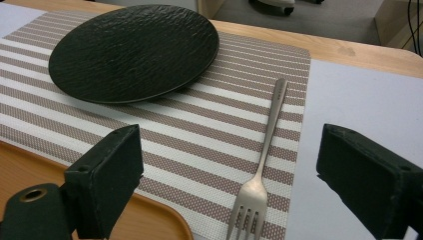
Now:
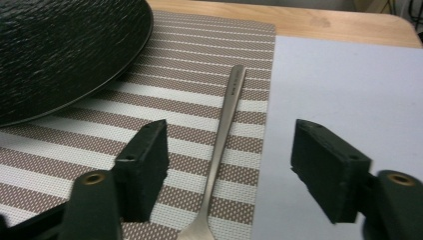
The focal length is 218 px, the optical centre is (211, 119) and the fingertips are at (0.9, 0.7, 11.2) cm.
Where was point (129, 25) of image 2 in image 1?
[198, 41]
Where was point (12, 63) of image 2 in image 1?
[113, 61]
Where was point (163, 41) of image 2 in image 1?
[225, 55]
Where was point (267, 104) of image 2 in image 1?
[304, 109]
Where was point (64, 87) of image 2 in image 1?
[154, 81]
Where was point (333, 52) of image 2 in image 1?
[356, 76]
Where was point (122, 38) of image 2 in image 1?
[194, 50]
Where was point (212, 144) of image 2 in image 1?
[263, 132]
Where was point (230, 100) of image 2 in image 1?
[277, 103]
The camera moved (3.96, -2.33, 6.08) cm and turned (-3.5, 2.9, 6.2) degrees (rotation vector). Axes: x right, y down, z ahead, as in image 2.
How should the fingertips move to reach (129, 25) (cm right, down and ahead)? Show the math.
Match in image 1: (198, 41)
Lens distortion: small
Corrected for the turn = (198, 41) rotated by (3.5, -2.9, -6.2) degrees = (177, 28)
Shift in x = 177 - 129 = 48 px
Pixels from centre = 177 - 211 = -34 px
Depth = (focal length * move right - pixels from centre * move ahead) / shift = (218 * 3.96 - (-34) * 6.08) / 48 = (863.28 - (-206.72)) / 48 = 1070 / 48 = 22.3 cm
Right of the camera = (x - centre x) * depth / focal length = (129 - 211) * 22.3 / 218 = -8.4 cm
Down from the camera = (y - centre y) * depth / focal length = (25 - 119) * 22.3 / 218 = -9.6 cm
Offset = (right, down, depth) - fingertips = (-8.4, -9.6, 22.3) - (0.9, 0.7, 11.2) = (-9.3, -10.3, 11.1) cm
Between the fingers? no
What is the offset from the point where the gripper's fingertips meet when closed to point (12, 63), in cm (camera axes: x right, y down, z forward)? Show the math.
Match in image 1: (113, 61)
Lens distortion: small
Corrected for the turn = (113, 61) rotated by (3.5, -2.9, -6.2) degrees = (91, 57)
Shift in x = 91 - 12 = 79 px
Pixels from centre = 91 - 211 = -120 px
Depth = (focal length * move right - pixels from centre * move ahead) / shift = (218 * 3.96 - (-120) * 6.08) / 79 = (863.28 - (-729.6)) / 79 = 1592.88 / 79 = 20.2 cm
Right of the camera ~ -18.6 cm
Down from the camera ~ -5.2 cm
Offset = (right, down, depth) - fingertips = (-18.6, -5.2, 20.2) - (0.9, 0.7, 11.2) = (-19.5, -5.9, 9.0) cm
Between the fingers? no
